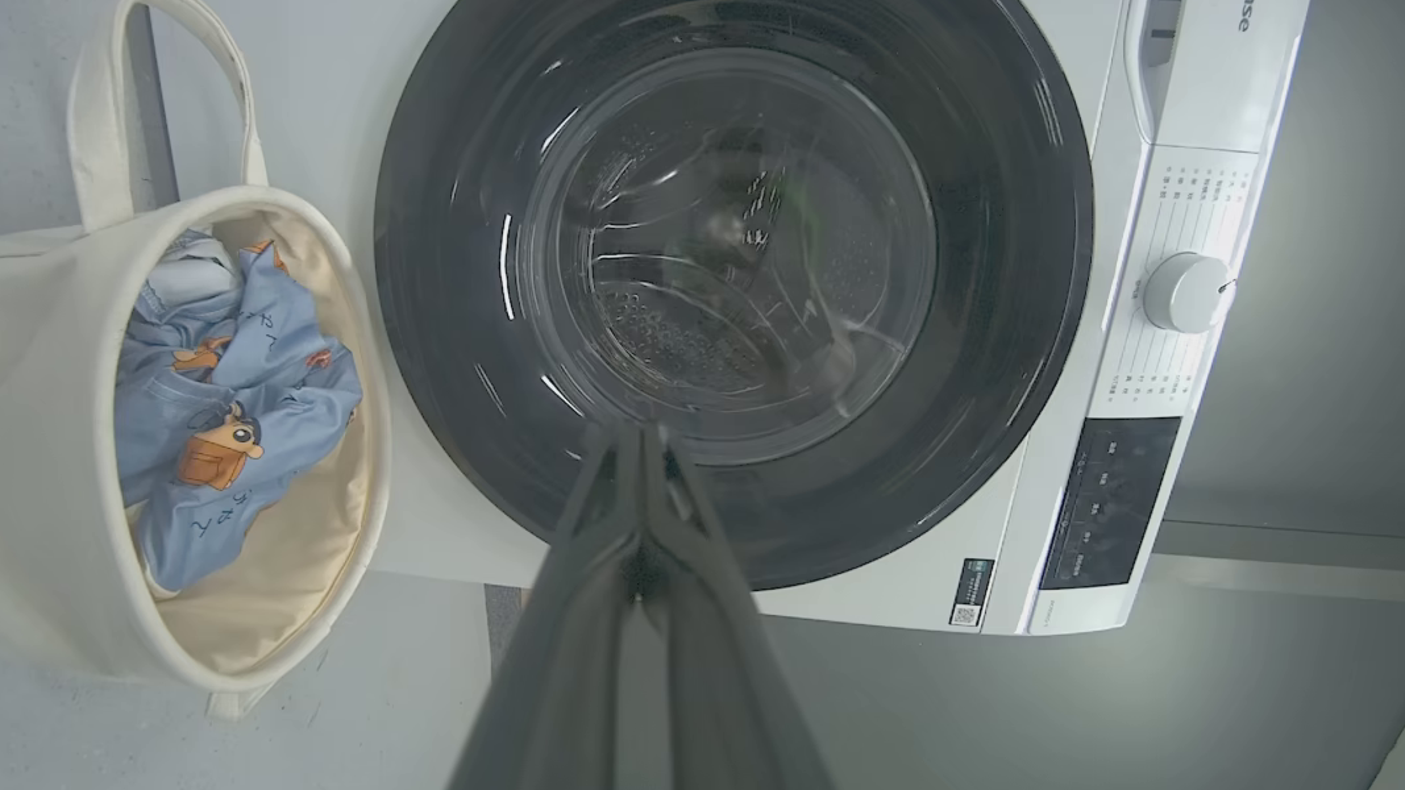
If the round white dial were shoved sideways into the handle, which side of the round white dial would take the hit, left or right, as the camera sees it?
left
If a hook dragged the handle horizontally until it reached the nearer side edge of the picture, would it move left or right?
left
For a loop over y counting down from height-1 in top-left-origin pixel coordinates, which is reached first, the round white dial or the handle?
the round white dial
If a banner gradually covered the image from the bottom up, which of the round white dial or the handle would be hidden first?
the round white dial
